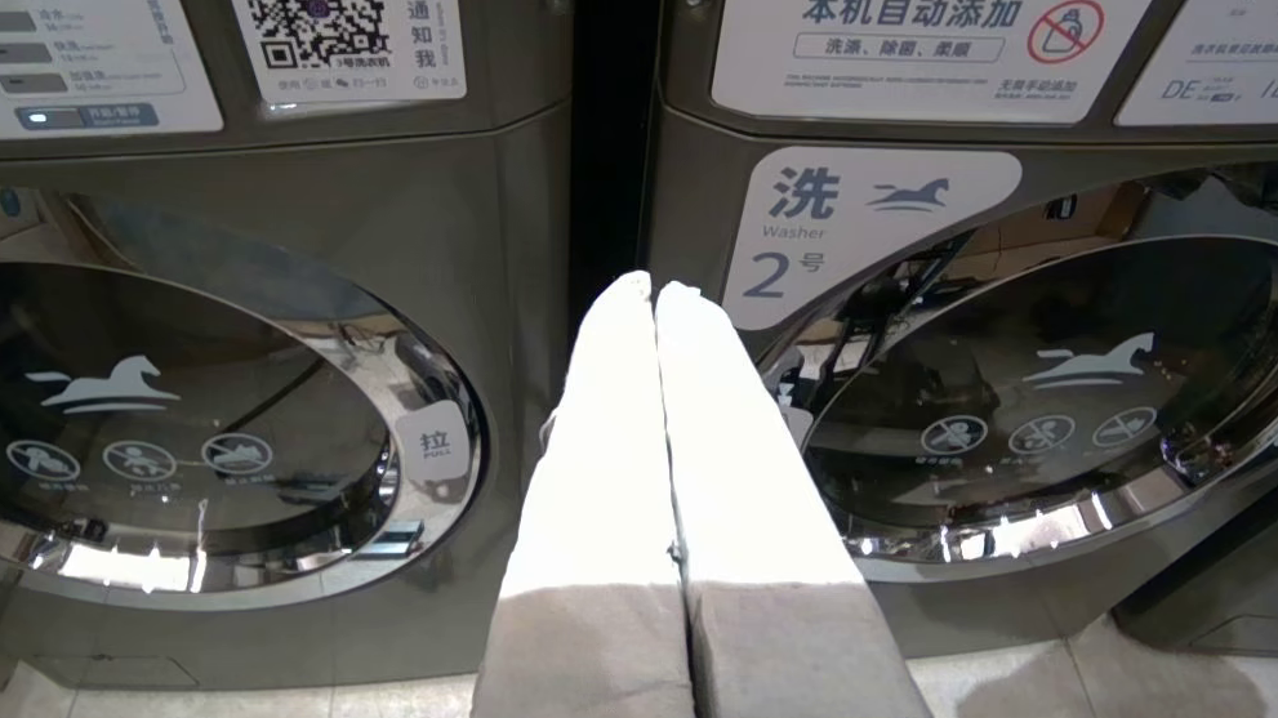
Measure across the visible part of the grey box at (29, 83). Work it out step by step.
True size ≈ 2.8 cm
Edges: (0, 83), (65, 83)
Apparent size = 65 - 0 = 65 px
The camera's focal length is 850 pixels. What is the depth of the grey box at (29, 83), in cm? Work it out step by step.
Distance = focal length * true size / apparent size = 850 * 2.8 / 65 = 36.6 cm
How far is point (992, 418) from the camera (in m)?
0.680
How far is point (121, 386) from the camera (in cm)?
60.1
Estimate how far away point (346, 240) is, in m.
0.488
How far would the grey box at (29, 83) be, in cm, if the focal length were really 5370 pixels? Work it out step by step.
Distance = focal length * true size / apparent size = 5370 * 2.8 / 65 = 231.3 cm
